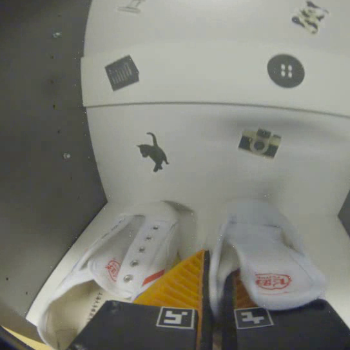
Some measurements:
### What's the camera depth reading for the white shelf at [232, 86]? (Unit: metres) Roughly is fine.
0.18 meters

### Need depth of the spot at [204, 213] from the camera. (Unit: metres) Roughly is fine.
0.26 meters

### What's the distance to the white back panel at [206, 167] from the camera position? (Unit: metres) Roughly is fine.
0.23 meters

